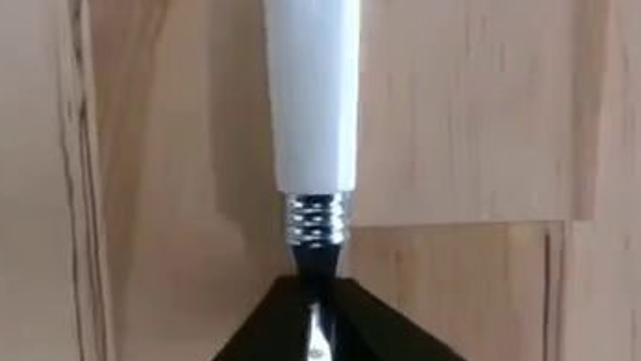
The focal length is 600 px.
Find the distance between the spot at pixel column 619, row 337 and the camera.
A. 0.439 m B. 0.219 m C. 0.109 m
C.
Give me the depth of the spot at pixel column 226, row 65.
A. 0.056 m B. 0.034 m C. 0.092 m D. 0.151 m
C.
Range to the spot at pixel column 304, row 182?
A. 0.092 m B. 0.753 m C. 0.186 m D. 0.374 m
A.
What depth does the camera see the spot at pixel column 204, row 350 at?
A. 0.054 m B. 0.101 m C. 0.029 m D. 0.188 m
B.
depth from camera for the spot at pixel column 249, row 80
A. 0.093 m B. 0.056 m C. 0.154 m D. 0.034 m
A.
